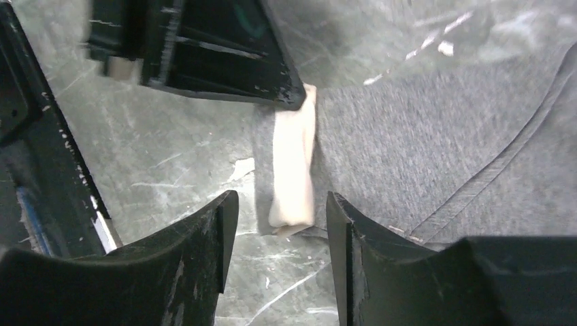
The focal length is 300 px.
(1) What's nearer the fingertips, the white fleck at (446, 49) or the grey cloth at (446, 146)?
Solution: The grey cloth
